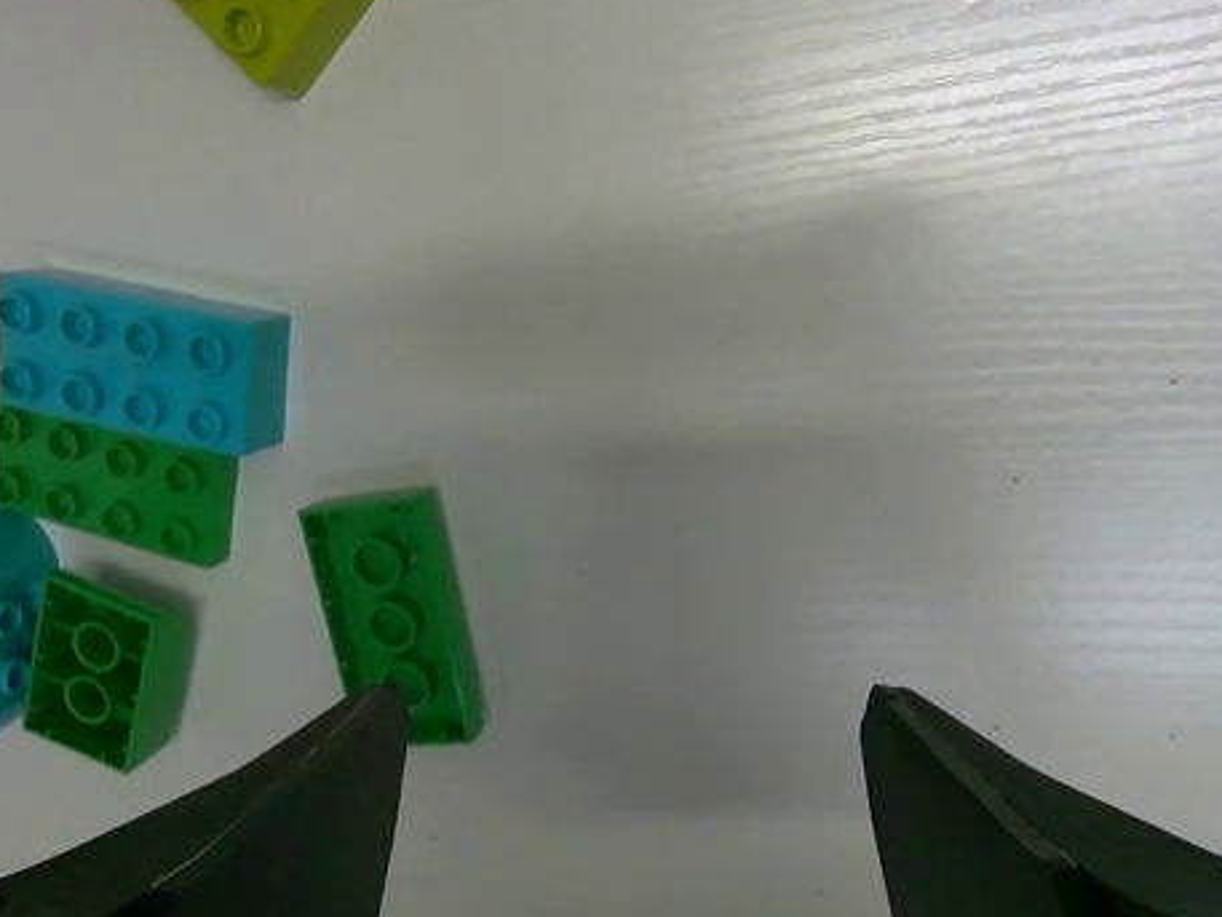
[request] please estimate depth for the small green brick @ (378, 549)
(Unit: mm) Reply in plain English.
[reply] The small green brick @ (378, 549) appears at a camera distance of 253 millimetres.
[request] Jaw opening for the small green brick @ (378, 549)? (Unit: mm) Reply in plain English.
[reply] Side to side, the width of the small green brick @ (378, 549) is about 34 millimetres.
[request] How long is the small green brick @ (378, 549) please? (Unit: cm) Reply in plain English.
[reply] The real-world length of the small green brick @ (378, 549) comes to approximately 6.4 centimetres.
